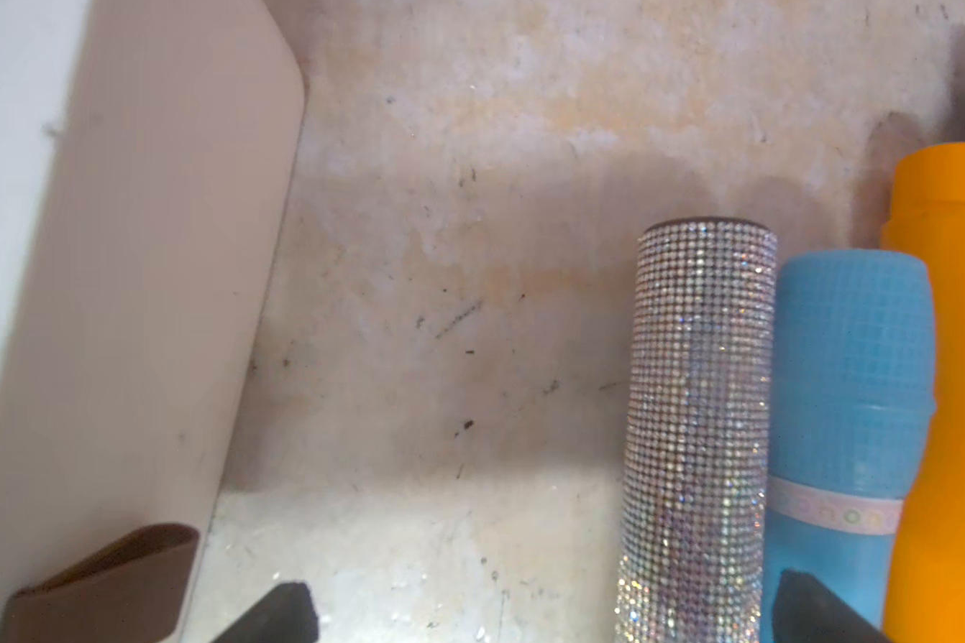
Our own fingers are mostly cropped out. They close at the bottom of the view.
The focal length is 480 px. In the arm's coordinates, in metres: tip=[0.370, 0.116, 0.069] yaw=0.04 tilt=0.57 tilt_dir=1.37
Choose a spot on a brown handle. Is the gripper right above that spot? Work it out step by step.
Brown handle: pixel (83, 623)
Spot straight below the gripper: (513, 537)
Gap right in the picture ≈ -0.083 m
Gap up in the picture ≈ 0.003 m
Picture right, in the arm's axes = (cos(yaw), sin(yaw)) = (cos(0.04), sin(0.04)) = (0.999, 0.040)
Picture up, in the arm's axes = (-sin(yaw), cos(yaw)) = (-0.040, 0.999)
Move = gap right * picture right + gap up * picture up = -0.083 * (0.999, 0.040) + 0.003 * (-0.040, 0.999) = (-0.083, 0.000) m
Target = tip + move = (0.370, 0.116) + (-0.083, 0.000) = (0.287, 0.116) m
Length of the move = sqrt((-0.083)^2 + 0.000^2) = 0.083 m
Lined up (within 0.02 m)? 0.083 >= 0.02, so no
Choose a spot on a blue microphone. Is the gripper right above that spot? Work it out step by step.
Blue microphone: pixel (846, 409)
Spot straight below the gripper: (513, 537)
Gap right in the picture ≈ 0.084 m
Gap up in the picture ≈ 0.039 m
Picture right, in the arm's axes = (cos(yaw), sin(yaw)) = (cos(0.04), sin(0.04)) = (0.999, 0.040)
Picture up, in the arm's axes = (-sin(yaw), cos(yaw)) = (-0.040, 0.999)
Move = gap right * picture right + gap up * picture up = 0.084 * (0.999, 0.040) + 0.039 * (-0.040, 0.999) = (0.082, 0.042) m
Target = tip + move = (0.370, 0.116) + (0.082, 0.042) = (0.452, 0.158) m
Length of the move = sqrt(0.082^2 + 0.042^2) = 0.092 m
Lined up (within 0.02 m)? 0.092 >= 0.02, so no
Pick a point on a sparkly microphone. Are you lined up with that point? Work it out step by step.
Sparkly microphone: pixel (697, 483)
Spot straight below the gripper: (513, 537)
Gap right in the picture ≈ 0.045 m
Gap up in the picture ≈ 0.020 m
Picture right, in the arm's axes = (cos(yaw), sin(yaw)) = (cos(0.04), sin(0.04)) = (0.999, 0.040)
Picture up, in the arm's axes = (-sin(yaw), cos(yaw)) = (-0.040, 0.999)
Move = gap right * picture right + gap up * picture up = 0.045 * (0.999, 0.040) + 0.020 * (-0.040, 0.999) = (0.044, 0.022) m
Target = tip + move = (0.370, 0.116) + (0.044, 0.022) = (0.414, 0.138) m
Length of the move = sqrt(0.044^2 + 0.022^2) = 0.049 m
Lined up (within 0.02 m)? 0.049 >= 0.02, so no
